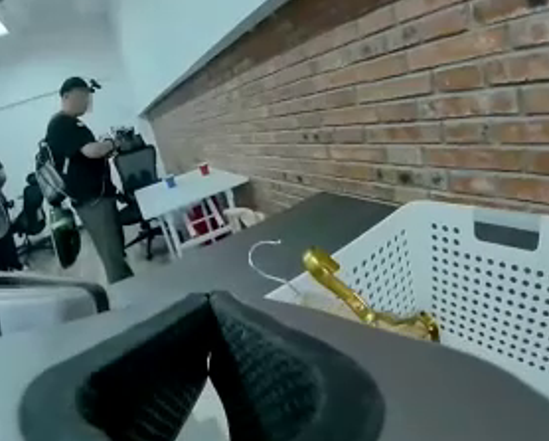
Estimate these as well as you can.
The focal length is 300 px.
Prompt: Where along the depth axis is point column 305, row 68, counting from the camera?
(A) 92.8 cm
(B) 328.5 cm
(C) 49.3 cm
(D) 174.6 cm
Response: A

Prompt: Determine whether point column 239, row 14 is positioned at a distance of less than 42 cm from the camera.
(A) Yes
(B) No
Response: B

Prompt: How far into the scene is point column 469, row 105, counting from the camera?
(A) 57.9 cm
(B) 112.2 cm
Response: A

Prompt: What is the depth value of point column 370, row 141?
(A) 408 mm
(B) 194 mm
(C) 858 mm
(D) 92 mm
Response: C

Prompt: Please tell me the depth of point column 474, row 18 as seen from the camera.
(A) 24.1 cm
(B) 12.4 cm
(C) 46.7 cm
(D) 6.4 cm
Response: C

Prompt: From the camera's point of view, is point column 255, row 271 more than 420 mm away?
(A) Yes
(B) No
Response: A

